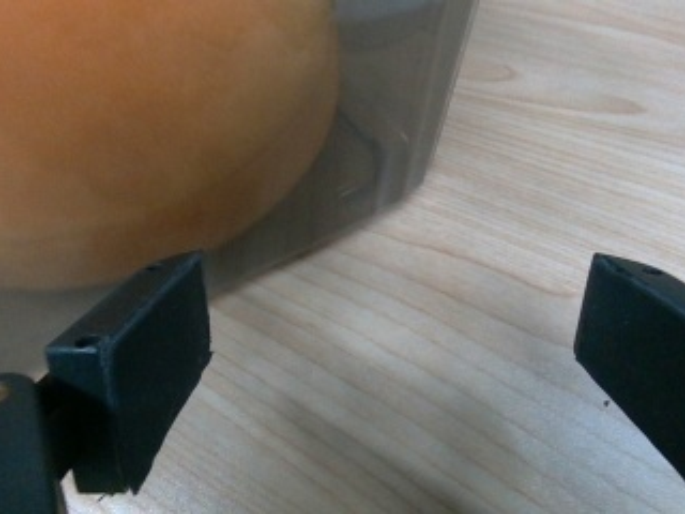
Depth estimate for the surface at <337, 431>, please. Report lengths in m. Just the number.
0.120
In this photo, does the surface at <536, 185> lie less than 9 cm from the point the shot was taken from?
nope
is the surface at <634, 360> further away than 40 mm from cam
yep
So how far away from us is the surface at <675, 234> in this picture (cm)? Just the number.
14.7
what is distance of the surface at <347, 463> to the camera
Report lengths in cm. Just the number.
11.6
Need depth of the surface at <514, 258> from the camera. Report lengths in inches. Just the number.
5.7
